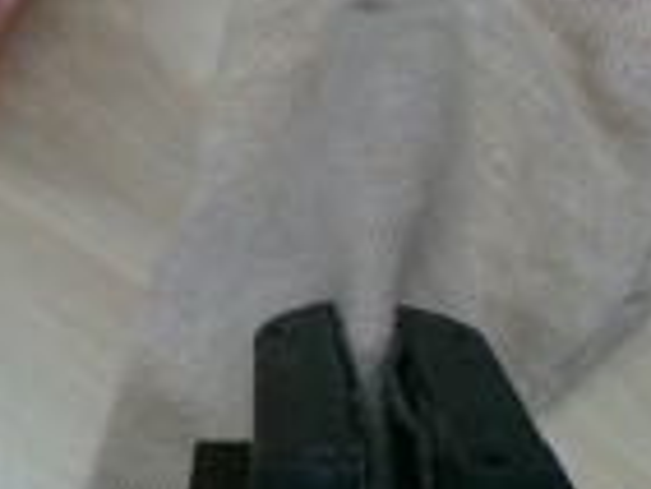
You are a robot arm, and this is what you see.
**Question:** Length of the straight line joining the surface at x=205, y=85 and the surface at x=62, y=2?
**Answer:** About 4.6cm, straight-line.

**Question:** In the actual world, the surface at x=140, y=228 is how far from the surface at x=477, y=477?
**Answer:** 21.9cm

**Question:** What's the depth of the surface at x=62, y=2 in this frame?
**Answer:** Its depth is about 28.4cm.

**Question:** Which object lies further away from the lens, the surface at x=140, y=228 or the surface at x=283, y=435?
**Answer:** the surface at x=140, y=228

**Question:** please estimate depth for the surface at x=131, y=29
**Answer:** That's 28.6cm.

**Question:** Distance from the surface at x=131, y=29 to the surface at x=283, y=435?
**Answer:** About 22.3cm, straight-line.

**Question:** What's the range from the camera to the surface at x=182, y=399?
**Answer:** The surface at x=182, y=399 sits about 14.4cm away.

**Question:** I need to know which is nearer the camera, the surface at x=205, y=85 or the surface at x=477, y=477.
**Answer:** Closer: the surface at x=477, y=477

